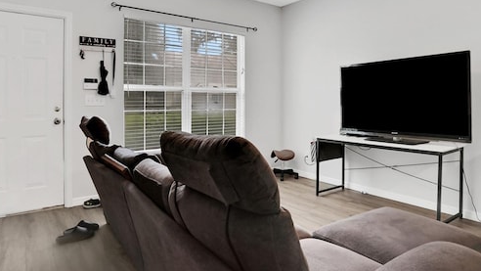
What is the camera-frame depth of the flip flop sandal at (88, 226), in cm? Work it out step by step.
Edges: (77, 223), (99, 228)
Physical size across the line of sight ~ 19.7 cm
Size in pixels = sqrt((99 - 77)**2 + (228 - 223)**2) = 23 px
Focal length ~ 310 px
Distance from the camera = focal length * physical size / size in pixels = 310 * 19.7 / 23 = 265.5 cm
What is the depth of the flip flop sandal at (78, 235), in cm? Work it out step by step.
Edges: (55, 240), (95, 230)
Physical size across the line of sight ~ 34.4 cm
Size in pixels = sqrt((95 - 55)**2 + (240 - 230)**2) = 41 px
Distance from the camera = focal length * physical size / size in pixels = 310 * 34.4 / 41 = 260.1 cm
